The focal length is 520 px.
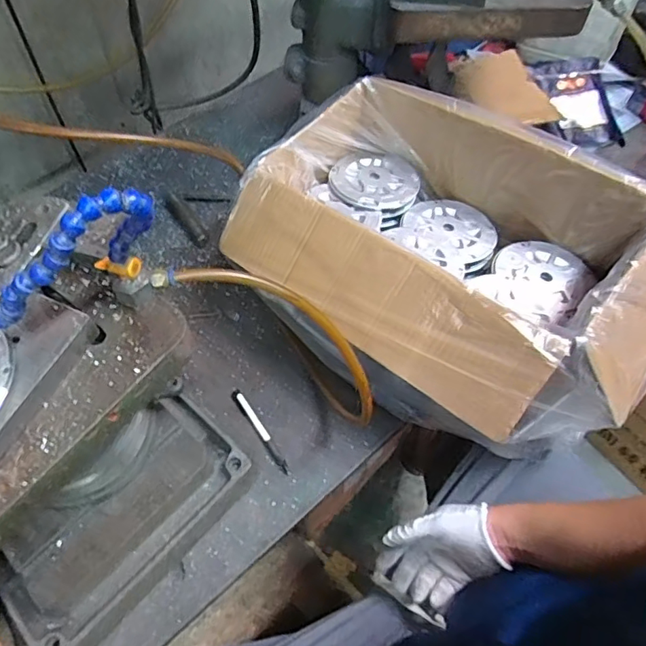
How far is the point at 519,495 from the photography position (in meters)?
0.701

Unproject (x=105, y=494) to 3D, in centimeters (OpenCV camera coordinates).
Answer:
(-25.3, 19.8, 58.7)

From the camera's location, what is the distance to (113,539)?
566mm

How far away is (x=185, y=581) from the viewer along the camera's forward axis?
1.988 ft

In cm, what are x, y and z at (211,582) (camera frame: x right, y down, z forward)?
(-13.2, 30.3, 60.7)

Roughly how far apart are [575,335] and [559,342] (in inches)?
0.83

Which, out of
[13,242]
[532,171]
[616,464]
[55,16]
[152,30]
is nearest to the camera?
[13,242]

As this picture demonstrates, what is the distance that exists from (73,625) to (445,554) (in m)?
0.414

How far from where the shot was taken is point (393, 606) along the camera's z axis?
1.979 ft

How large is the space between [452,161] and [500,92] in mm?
316

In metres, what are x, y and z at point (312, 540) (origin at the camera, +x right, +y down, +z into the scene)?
(-0.028, 0.469, 1.142)

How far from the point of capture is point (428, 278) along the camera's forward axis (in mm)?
594

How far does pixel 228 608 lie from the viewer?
36.36 inches

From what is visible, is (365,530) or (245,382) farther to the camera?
(365,530)

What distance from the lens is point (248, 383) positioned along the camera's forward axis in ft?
2.460

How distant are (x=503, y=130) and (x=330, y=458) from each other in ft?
1.619

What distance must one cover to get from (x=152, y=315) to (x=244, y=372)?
0.332 m

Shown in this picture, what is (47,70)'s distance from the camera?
3.226 ft

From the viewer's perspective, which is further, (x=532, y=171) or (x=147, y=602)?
(x=532, y=171)

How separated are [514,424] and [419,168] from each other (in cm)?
44.2

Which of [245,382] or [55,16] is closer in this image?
[245,382]

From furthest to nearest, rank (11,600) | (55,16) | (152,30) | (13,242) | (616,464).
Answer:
(616,464) → (152,30) → (55,16) → (11,600) → (13,242)

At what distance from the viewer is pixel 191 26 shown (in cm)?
115.7
